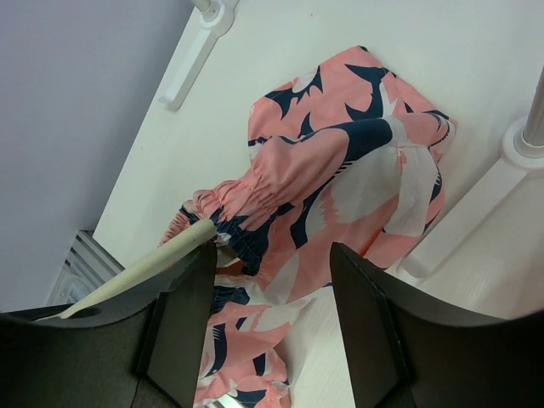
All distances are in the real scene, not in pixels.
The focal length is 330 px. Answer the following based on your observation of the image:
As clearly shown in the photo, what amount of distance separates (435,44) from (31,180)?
2.211 ft

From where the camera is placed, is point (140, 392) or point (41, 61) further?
point (41, 61)

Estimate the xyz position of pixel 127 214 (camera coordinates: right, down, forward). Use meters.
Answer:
(-0.278, 0.013, 0.625)

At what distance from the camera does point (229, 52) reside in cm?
56.8

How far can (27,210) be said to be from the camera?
60.2 centimetres

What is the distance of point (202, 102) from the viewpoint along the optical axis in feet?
1.899

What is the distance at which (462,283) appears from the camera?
13.71 inches

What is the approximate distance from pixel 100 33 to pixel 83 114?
0.472 ft

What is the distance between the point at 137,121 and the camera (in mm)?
695

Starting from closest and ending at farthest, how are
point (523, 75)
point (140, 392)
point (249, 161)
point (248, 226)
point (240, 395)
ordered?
point (140, 392) < point (248, 226) < point (523, 75) < point (240, 395) < point (249, 161)

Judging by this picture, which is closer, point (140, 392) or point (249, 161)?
point (140, 392)

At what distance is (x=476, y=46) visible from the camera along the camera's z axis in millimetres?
380

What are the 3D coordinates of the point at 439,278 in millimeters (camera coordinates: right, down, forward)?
(178, 77, 360)

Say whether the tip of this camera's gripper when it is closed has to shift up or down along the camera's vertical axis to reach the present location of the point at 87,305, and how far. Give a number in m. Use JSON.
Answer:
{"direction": "down", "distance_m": 0.018}

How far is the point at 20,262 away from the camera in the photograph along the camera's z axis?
633mm

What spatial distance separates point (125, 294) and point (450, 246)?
0.338 meters

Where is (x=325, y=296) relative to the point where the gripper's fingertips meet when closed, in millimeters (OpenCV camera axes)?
(65, 92, 268)

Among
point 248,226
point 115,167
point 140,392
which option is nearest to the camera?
point 140,392

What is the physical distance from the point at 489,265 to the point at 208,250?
324 mm

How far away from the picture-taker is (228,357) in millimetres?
261

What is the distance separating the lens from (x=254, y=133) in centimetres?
49.8

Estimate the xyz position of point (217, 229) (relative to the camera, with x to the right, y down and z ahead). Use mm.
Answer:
(-22, 8, 127)

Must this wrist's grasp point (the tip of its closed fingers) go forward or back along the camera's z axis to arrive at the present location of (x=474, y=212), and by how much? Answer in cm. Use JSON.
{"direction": "forward", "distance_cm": 18.8}

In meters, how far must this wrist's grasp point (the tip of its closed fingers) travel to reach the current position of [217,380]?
0.275

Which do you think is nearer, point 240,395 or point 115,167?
point 240,395

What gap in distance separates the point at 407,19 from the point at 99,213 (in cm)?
67.7

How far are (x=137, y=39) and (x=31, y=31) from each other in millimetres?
173
